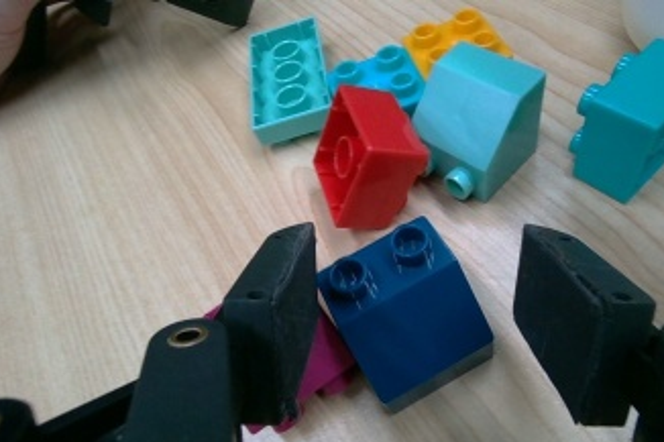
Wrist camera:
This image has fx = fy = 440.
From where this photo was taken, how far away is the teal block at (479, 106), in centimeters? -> 12.9
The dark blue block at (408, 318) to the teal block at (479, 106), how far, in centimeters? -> 6.6
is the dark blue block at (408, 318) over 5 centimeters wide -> No.
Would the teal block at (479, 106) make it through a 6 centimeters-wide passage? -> Yes.
